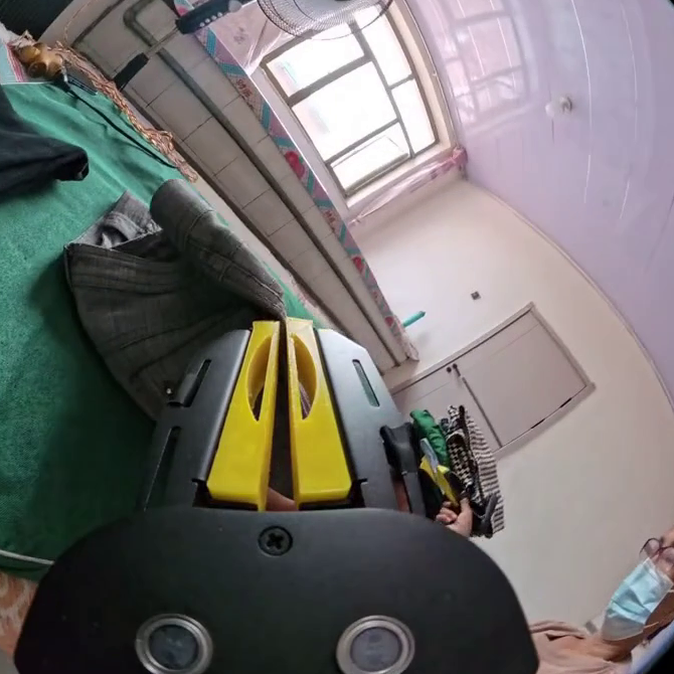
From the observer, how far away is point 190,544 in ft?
0.141

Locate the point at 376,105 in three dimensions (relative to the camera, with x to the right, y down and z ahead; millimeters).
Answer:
(806, -3645, 3620)

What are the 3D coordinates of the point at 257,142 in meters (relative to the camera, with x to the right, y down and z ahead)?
(-0.427, -1.144, 1.374)

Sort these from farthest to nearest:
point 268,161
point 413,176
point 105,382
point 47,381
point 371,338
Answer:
point 413,176 > point 371,338 > point 268,161 > point 105,382 > point 47,381

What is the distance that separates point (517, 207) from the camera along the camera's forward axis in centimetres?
417.2

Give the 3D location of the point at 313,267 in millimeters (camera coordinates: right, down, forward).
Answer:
(-183, -569, 2259)

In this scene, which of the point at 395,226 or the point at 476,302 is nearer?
the point at 476,302

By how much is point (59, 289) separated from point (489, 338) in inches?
171.23

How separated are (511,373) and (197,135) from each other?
4173 mm

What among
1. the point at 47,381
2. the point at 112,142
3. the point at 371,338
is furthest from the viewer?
the point at 371,338

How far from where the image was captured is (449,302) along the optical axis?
4.223 meters

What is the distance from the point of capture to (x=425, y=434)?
1339 millimetres

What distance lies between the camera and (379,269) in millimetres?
4967

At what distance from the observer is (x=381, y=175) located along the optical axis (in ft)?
15.519

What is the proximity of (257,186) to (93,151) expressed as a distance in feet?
4.415

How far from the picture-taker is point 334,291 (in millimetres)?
2567

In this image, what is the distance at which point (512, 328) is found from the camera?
3.702 metres

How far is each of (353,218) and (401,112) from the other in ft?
6.946

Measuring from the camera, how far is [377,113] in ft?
12.253

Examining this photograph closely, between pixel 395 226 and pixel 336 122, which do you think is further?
pixel 395 226

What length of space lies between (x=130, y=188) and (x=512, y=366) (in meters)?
4.223

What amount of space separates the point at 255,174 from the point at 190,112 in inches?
21.71

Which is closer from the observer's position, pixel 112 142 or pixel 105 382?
pixel 105 382
